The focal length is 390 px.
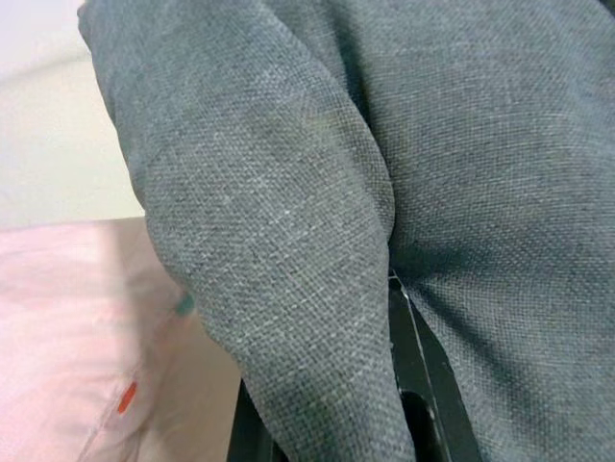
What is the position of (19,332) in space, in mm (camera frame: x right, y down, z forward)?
(-240, 86, 320)

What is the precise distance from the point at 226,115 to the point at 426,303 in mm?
59

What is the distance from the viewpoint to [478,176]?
0.077 meters

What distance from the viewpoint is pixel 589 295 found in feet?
0.250

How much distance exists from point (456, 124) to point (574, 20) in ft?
0.113

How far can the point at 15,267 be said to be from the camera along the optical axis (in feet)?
1.189

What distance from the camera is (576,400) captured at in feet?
0.246

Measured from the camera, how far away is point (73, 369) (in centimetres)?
29.5

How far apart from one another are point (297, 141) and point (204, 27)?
3.2 cm

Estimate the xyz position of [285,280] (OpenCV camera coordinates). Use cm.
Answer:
(-0.4, 0.8, 6.0)

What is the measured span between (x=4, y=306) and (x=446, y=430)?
39.7 cm

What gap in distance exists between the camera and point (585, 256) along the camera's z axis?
0.074 m

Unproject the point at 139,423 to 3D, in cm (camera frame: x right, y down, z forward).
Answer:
(-12.3, 14.0, 27.8)

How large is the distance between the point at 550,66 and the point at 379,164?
0.037m

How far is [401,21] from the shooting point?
0.258 ft

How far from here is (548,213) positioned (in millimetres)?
74

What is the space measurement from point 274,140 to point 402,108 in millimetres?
29

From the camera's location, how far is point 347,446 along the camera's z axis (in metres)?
0.056
